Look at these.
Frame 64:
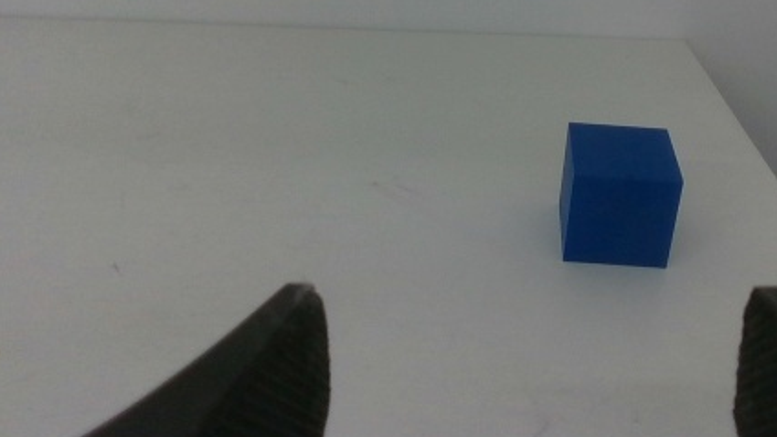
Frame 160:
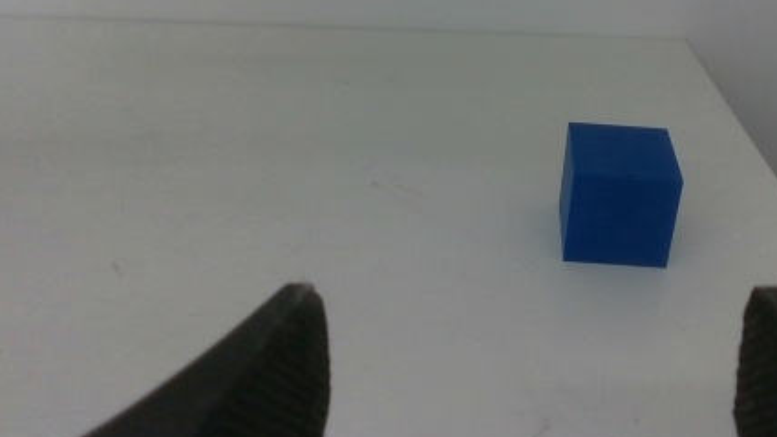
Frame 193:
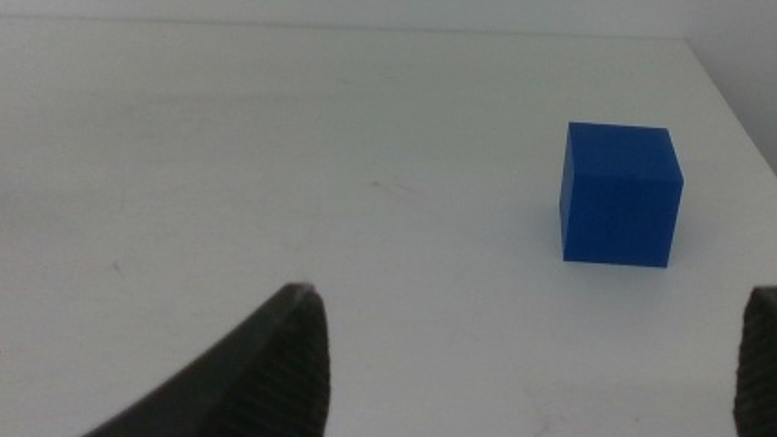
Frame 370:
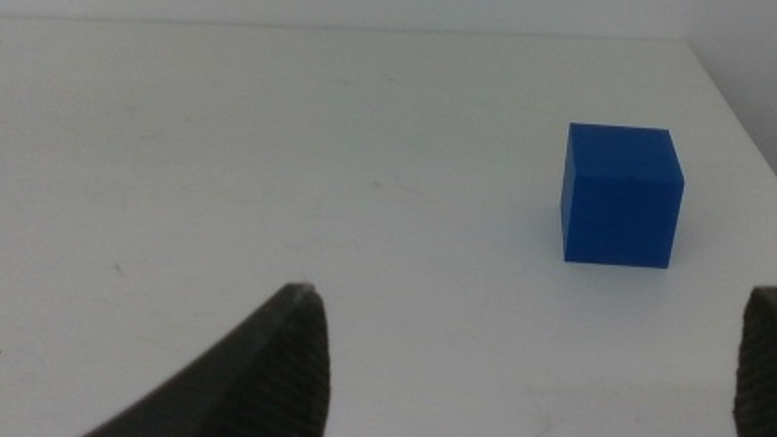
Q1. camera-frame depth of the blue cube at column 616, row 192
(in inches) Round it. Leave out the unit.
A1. 15

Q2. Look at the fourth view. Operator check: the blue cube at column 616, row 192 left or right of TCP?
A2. right

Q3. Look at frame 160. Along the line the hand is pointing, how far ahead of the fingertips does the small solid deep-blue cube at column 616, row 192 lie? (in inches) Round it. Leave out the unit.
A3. 9

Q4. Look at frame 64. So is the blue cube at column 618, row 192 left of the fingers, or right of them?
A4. right

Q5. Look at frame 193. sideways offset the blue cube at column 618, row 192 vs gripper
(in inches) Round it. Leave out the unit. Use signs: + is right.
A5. 2

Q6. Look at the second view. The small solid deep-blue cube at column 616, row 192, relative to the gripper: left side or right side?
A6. right

